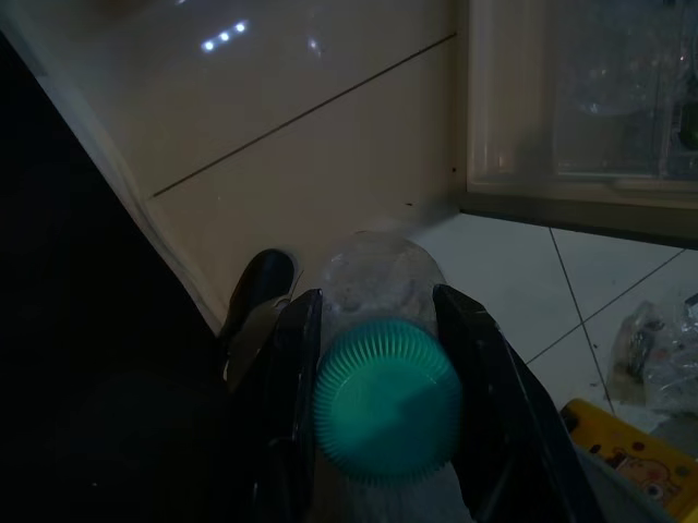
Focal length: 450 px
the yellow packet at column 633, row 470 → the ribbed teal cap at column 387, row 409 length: 34 in.
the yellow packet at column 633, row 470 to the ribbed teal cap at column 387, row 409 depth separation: 25 in.
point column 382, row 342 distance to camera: 3 in.
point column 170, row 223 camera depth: 25 in.
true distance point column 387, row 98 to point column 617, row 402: 31 in.
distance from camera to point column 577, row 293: 34 in.
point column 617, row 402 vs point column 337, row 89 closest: Point column 337, row 89.
